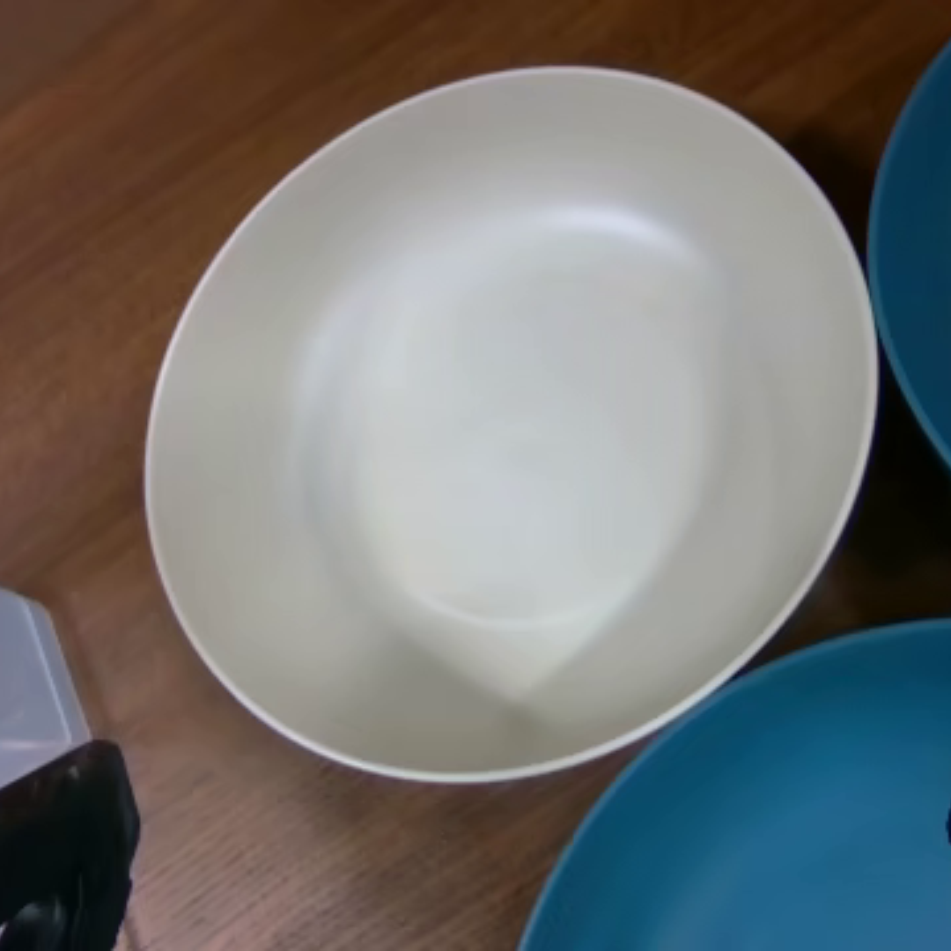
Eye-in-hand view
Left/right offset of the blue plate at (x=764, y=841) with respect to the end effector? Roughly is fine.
Right 2 in.

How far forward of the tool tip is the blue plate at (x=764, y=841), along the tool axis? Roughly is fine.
Approximately 3 in.

